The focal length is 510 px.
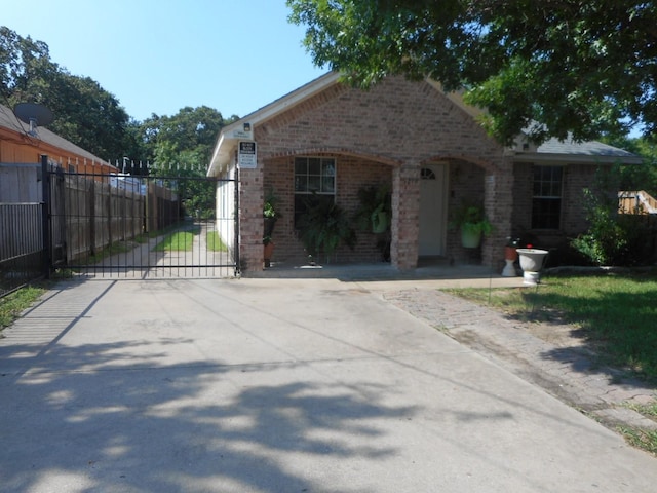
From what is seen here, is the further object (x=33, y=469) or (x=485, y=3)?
(x=485, y=3)

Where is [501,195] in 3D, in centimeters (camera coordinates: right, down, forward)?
(387, -114, 1146)

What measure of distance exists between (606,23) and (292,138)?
18.4 feet

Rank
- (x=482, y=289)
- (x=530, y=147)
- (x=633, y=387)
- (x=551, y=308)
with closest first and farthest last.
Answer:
(x=633, y=387) → (x=551, y=308) → (x=482, y=289) → (x=530, y=147)

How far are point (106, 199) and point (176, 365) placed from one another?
1119cm

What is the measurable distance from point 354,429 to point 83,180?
35.7 feet

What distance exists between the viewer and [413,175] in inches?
427

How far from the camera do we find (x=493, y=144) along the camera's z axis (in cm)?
1130

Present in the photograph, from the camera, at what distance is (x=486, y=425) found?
3.90 meters

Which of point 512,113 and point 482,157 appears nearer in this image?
point 512,113

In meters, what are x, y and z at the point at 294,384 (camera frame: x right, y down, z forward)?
(-0.31, 1.25, 4.64)

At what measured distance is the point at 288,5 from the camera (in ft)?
25.5

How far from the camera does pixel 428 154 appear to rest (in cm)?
1093

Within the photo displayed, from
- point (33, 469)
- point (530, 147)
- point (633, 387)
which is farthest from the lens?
point (530, 147)

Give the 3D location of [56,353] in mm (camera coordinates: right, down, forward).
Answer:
(-2825, 1116, 5328)

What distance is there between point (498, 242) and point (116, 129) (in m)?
37.0

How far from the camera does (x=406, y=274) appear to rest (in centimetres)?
1088

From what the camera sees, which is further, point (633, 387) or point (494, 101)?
point (494, 101)

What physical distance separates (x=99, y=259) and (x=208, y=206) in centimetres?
1889

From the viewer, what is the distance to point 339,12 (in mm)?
7180

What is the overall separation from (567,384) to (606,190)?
29.8 ft

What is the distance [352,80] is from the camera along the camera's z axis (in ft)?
26.4

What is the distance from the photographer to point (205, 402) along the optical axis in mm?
4180
